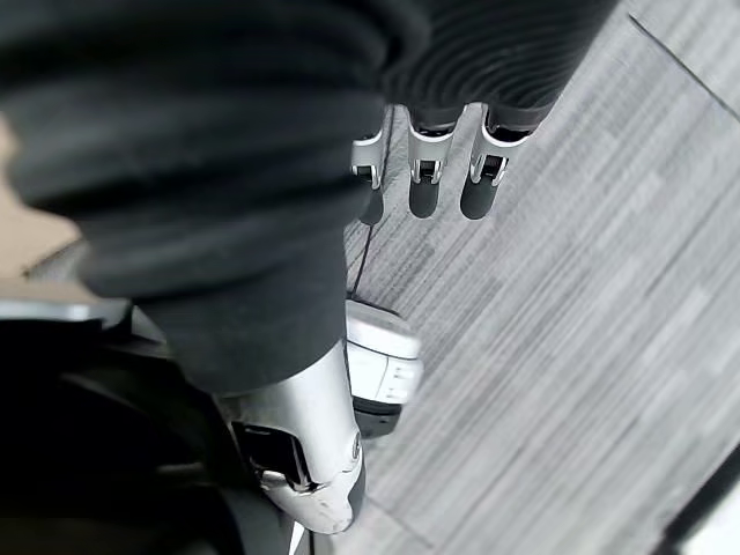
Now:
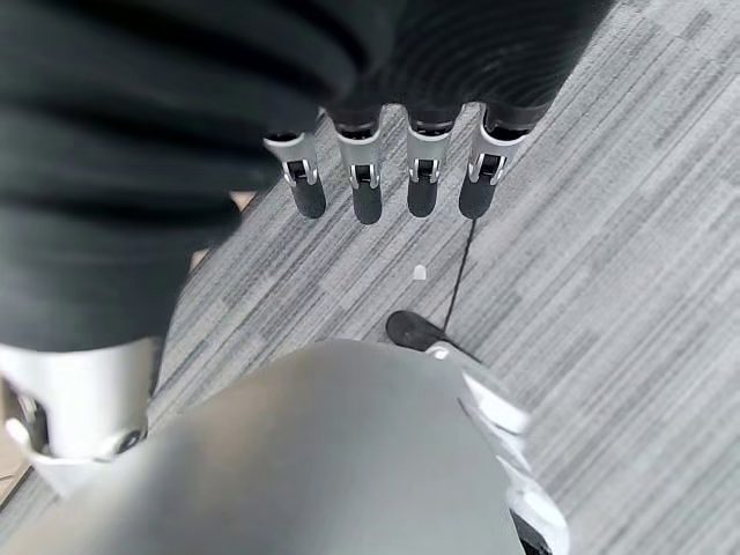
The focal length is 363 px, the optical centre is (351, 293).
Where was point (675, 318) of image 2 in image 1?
[564, 264]
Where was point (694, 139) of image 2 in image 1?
[588, 94]
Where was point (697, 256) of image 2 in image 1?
[585, 207]
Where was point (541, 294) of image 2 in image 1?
[452, 246]
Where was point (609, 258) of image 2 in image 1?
[511, 210]
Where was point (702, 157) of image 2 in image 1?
[593, 112]
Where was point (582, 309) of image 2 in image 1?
[487, 259]
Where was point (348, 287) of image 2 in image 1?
hidden
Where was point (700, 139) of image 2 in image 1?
[592, 94]
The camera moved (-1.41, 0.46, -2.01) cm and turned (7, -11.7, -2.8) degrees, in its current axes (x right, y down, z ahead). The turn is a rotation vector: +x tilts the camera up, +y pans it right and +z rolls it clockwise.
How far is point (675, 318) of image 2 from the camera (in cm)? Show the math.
Same point in image 1: (564, 264)
Lens distortion: small
With the camera's turn undone = (564, 264) rotated by (-7, 11.7, 2.8) degrees = (679, 322)
Disparity in x = 679 − 675 = 4 px, too small to triangulate
Estimated depth ≈ 57.2 cm
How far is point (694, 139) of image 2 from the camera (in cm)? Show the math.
Same point in image 1: (588, 94)
Lens distortion: small
With the camera's turn undone = (588, 94) rotated by (-7, 11.7, 2.8) degrees = (702, 134)
Disparity in x = 702 − 694 = 8 px, too small to triangulate
Estimated depth ≈ 58.8 cm
